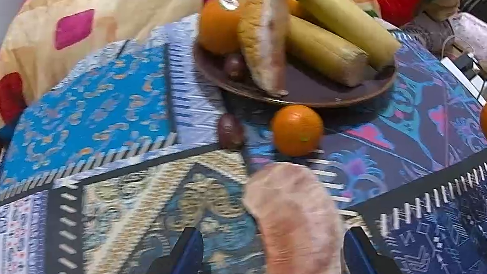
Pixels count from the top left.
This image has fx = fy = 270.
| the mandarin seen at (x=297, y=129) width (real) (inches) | 1.3 |
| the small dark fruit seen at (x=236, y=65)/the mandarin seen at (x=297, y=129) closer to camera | mandarin |
